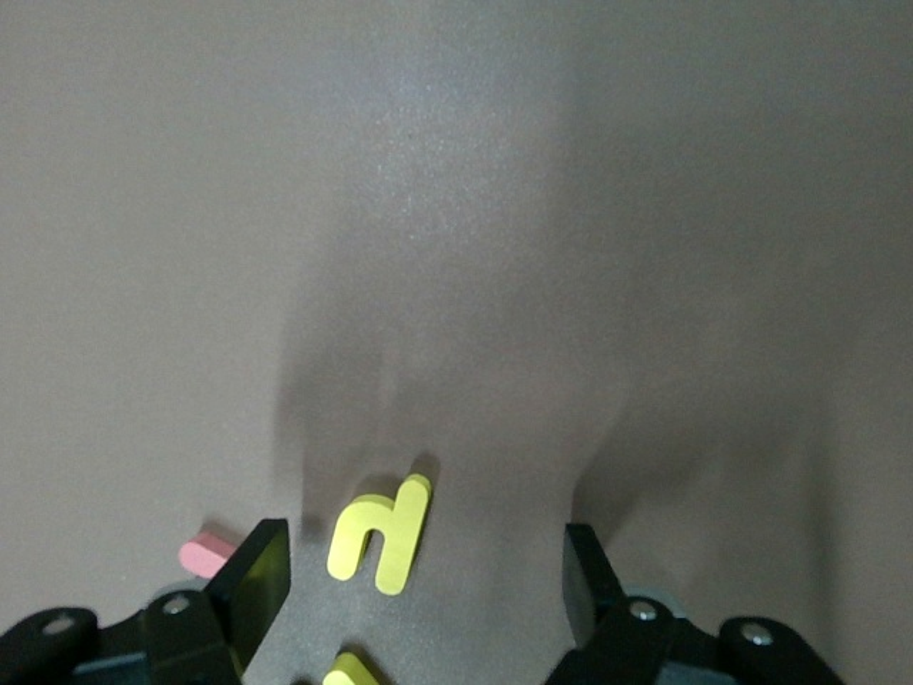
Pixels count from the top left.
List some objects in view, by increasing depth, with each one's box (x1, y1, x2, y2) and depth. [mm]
yellow letter: [327, 474, 431, 595], 152 mm
pink plastic piece: [178, 531, 237, 579], 160 mm

